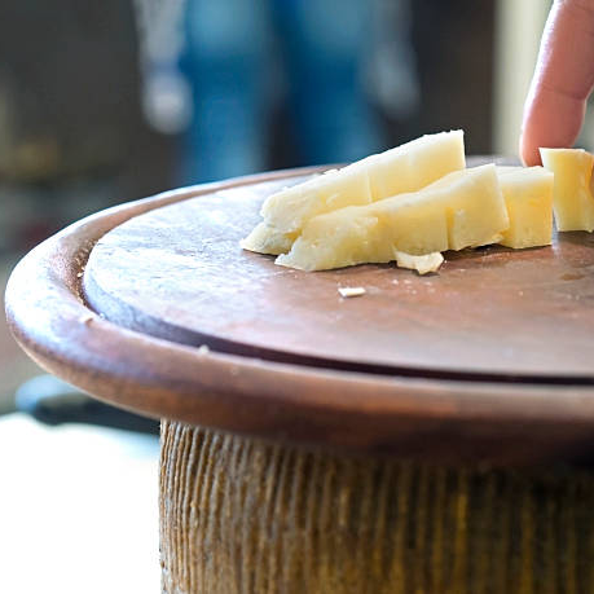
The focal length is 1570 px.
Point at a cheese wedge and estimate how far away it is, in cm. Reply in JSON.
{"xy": [405, 224], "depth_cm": 42.1}
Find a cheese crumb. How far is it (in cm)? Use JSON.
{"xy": [419, 262], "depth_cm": 41.1}
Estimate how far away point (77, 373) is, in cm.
35.8
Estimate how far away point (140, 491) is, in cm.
58.6
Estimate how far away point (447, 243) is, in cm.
42.8
